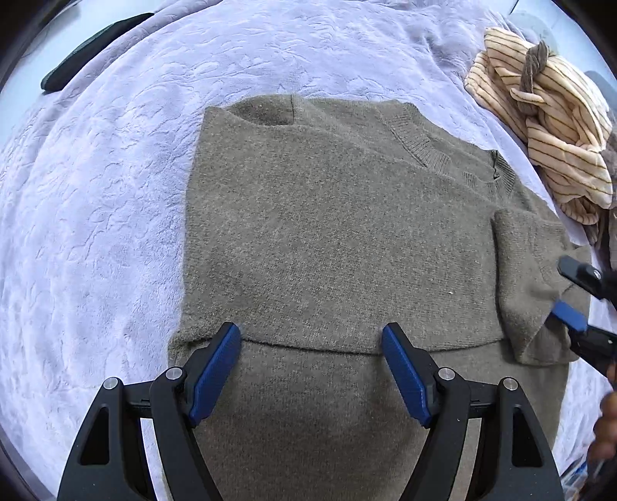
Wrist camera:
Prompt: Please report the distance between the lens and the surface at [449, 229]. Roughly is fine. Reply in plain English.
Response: From the lens, the surface at [449, 229] is about 15 cm away.

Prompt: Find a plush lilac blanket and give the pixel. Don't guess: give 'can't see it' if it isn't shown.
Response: [115, 200]

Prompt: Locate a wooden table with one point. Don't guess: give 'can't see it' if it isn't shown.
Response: can't see it

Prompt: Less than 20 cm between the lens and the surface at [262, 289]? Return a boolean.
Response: True

